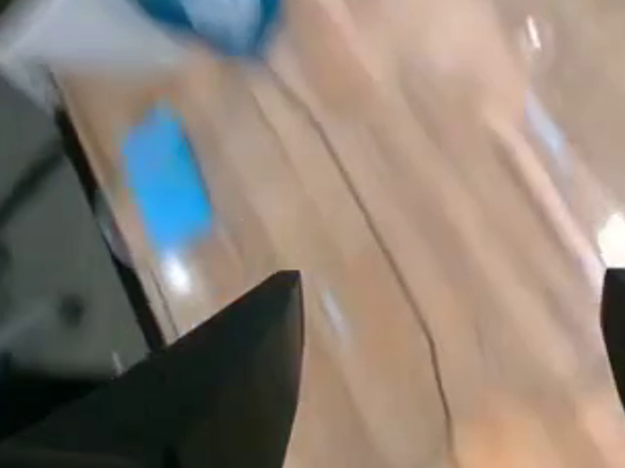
From where the camera is, is point (593, 145) the more distant one compared to point (370, 19)? (yes/no)
=> No.
Straight-line distance, point (520, 15) to point (36, 258) in cm? Tell me briefly.
=> It's about 200.3 cm.
Quick one: depth of point (378, 380) in cm? Tell me briefly.
=> About 46.4 cm from the camera.
Compute the depth of point (13, 147) in camera coordinates. [cm] Tell me briefly.
=> 224.8 cm, roughly.
What's the distance from my viewpoint to point (535, 165) in cm? Tell me briefly.
=> The camera is 39.7 cm from point (535, 165).
